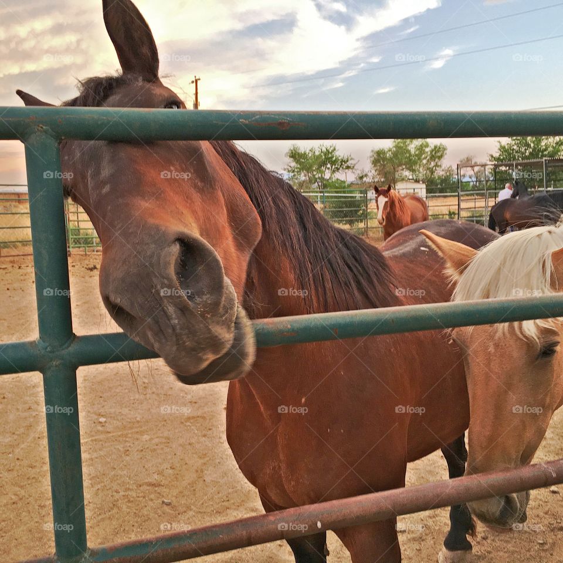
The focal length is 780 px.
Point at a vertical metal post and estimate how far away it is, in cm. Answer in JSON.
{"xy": [57, 339], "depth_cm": 161.5}
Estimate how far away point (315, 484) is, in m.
2.397
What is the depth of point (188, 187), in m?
1.958
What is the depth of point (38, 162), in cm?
159.8
